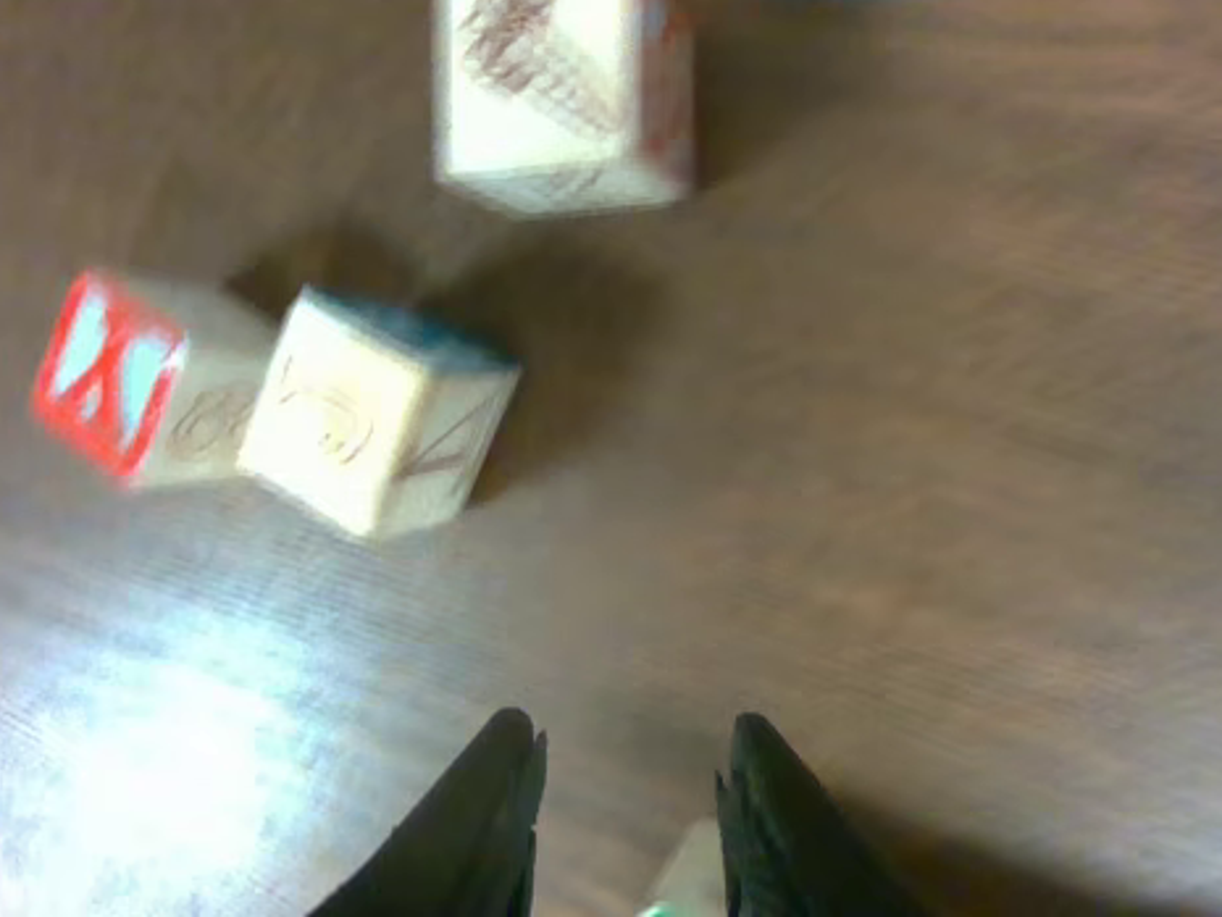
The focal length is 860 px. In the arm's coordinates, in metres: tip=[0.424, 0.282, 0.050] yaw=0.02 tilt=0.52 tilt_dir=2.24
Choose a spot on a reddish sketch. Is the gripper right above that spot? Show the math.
Reddish sketch: pixel (568, 80)
Where the gripper would land: (733, 638)
Offset right in the picture ≈ -0.017 m
Offset up in the picture ≈ 0.085 m
Picture right, in the arm's axes = (cos(yaw), sin(yaw)) = (cos(0.02), sin(0.02)) = (1.000, 0.020)
Picture up, in the arm's axes = (-sin(yaw), cos(yaw)) = (-0.020, 1.000)
Move = offset right * picture right + offset up * picture up = -0.017 * (1.000, 0.020) + 0.085 * (-0.020, 1.000) = (-0.019, 0.085) m
Target = tip + move = (0.424, 0.282) + (-0.019, 0.085) = (0.405, 0.367) m
Length of the move = sqrt((-0.019)^2 + 0.085^2) = 0.087 m
Lined up (within 0.02 m)? 0.087 >= 0.02, so no
